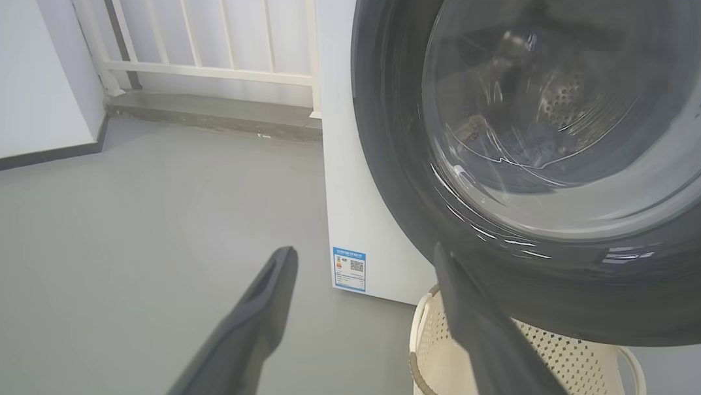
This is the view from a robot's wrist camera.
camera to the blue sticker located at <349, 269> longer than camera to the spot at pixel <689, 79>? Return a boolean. True
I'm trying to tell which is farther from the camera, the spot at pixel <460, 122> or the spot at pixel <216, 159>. The spot at pixel <216, 159>
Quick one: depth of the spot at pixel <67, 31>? Around 132.9 centimeters
